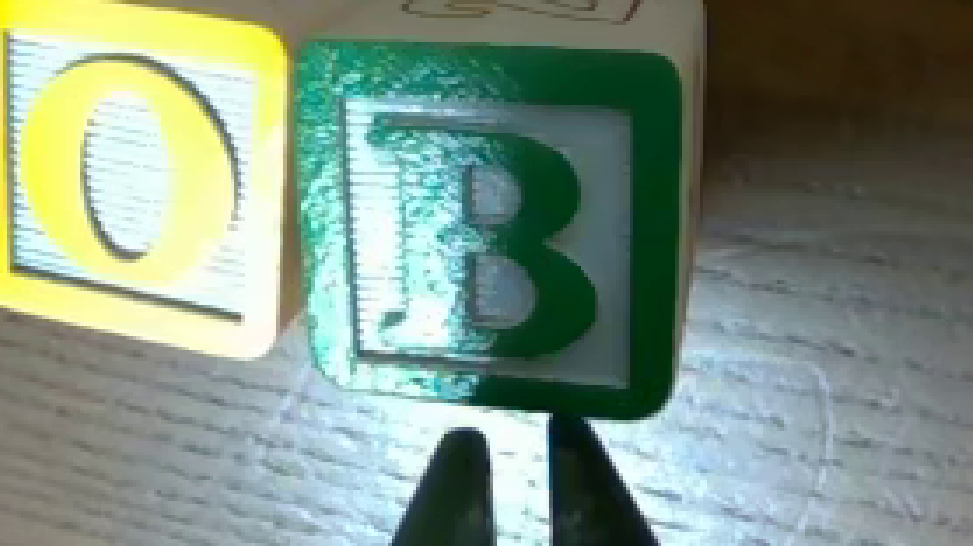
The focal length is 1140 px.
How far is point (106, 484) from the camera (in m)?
0.14
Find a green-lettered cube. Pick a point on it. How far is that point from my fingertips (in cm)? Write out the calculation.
Where the fingertips would meet: pixel (484, 524), depth ≈ 9.5 cm
Green-lettered cube: pixel (491, 92), depth ≈ 8.4 cm
Forward = object depth - fingertip depth = 8.4 - 9.5 = -1.1 cm
Right of the fingertips ≈ 0.1 cm
Down from the fingertips ≈ -3.6 cm
Distance = √(forward² + right² + down²) = √((-1.1)² + 0.1² + (-3.6)²) = 3.8 cm
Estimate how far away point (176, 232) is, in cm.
9.4
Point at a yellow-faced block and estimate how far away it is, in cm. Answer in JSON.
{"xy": [127, 61], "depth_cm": 9.1}
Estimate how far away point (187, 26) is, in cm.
8.9
